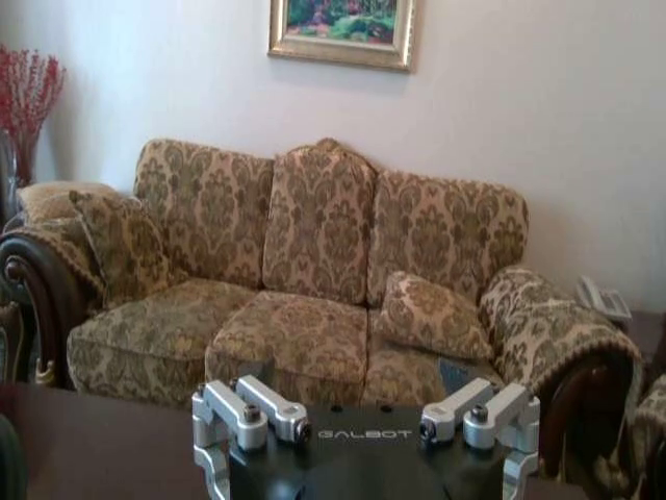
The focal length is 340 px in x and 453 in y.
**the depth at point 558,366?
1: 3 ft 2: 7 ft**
1

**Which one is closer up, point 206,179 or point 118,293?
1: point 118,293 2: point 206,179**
1

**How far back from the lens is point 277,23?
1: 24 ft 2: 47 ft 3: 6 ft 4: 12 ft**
3

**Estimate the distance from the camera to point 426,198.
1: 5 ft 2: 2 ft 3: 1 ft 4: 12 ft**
1

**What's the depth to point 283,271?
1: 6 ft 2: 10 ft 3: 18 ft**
1

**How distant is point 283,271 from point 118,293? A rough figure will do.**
2 ft

